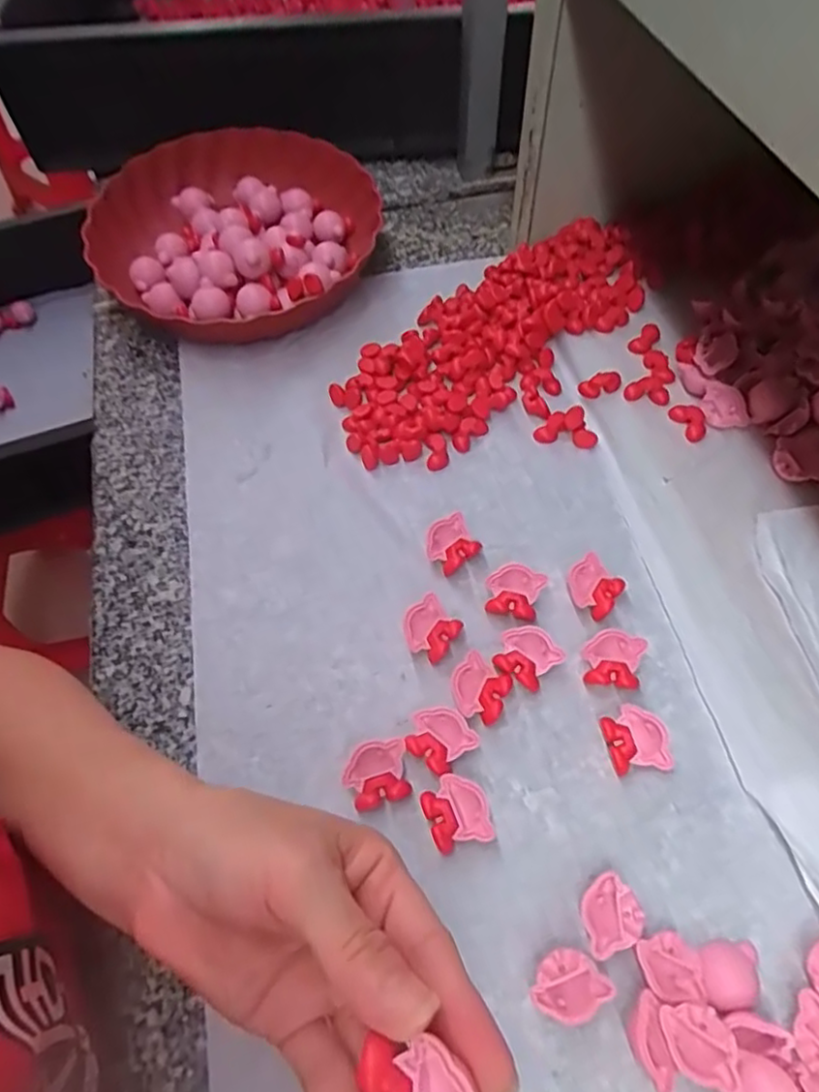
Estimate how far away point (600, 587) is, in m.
0.402
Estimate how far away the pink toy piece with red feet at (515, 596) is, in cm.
40.9
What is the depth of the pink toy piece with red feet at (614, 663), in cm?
38.6
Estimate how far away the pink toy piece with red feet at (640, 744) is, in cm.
36.4
